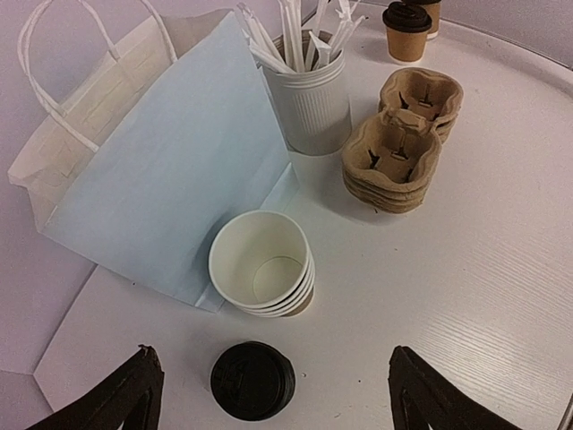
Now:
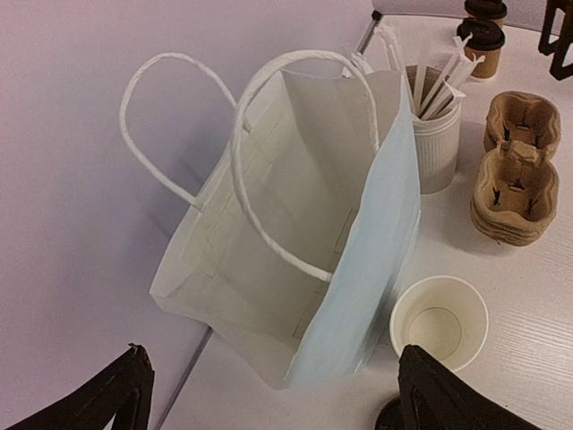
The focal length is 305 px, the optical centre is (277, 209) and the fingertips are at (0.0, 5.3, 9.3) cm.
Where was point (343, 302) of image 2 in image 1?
[121, 186]
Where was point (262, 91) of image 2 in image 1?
[136, 29]
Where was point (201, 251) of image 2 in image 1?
[58, 151]
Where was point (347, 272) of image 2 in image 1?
[121, 155]
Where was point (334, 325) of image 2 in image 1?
[113, 207]
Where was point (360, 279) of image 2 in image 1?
[150, 176]
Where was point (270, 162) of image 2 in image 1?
[136, 90]
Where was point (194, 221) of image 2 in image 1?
[55, 124]
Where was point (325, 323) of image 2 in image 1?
[96, 194]
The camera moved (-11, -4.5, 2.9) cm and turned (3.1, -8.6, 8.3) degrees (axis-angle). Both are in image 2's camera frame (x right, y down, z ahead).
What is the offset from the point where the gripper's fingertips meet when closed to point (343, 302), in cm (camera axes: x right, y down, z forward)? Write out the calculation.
Same point in image 1: (121, 186)
Lens distortion: too large to triangulate
Estimated depth ≈ 16.5 cm
Right of the camera ≈ 3.7 cm
Down from the camera ≈ 5.2 cm
Offset = (right, down, depth) − fingertips = (3.7, 5.2, 16.5) − (0.0, 5.3, 9.3) = (3.7, -0.1, 7.2) cm
Would the fingertips close on that exact spot? no
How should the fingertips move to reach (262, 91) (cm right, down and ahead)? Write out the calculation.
Same point in image 1: (136, 29)
Lens distortion: too large to triangulate
Estimated depth ≈ 24.0 cm
Right of the camera ≈ -1.2 cm
Down from the camera ≈ -9.8 cm
Offset = (right, down, depth) − fingertips = (-1.2, -9.8, 24.0) − (0.0, 5.3, 9.3) = (-1.2, -15.1, 14.7) cm
Would the fingertips close on that exact spot? no
